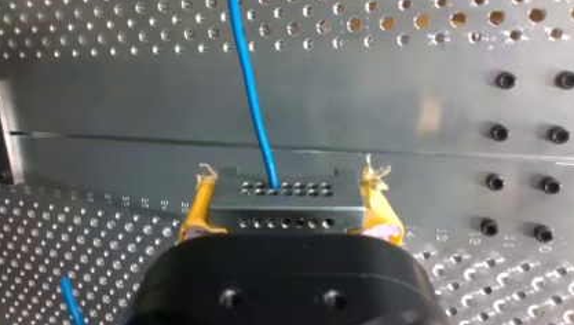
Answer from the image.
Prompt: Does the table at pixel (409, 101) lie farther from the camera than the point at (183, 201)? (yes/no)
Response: no

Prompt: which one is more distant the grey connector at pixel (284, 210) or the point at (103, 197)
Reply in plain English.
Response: Ranking the grey connector at pixel (284, 210) and the point at (103, 197) by depth, the farther comes out as the point at (103, 197).

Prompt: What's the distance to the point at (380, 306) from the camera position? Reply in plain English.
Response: From where the picture was taken, the point at (380, 306) is about 7.0 cm away.

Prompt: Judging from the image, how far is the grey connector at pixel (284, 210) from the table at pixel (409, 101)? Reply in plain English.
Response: Between the grey connector at pixel (284, 210) and the table at pixel (409, 101), the distance is 17.5 cm.

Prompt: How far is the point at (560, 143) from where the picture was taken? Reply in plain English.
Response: The distance between the lens and the point at (560, 143) is 23.6 cm.

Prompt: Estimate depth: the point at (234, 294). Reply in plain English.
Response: Along the camera's viewing axis, the point at (234, 294) is 7.4 cm out.

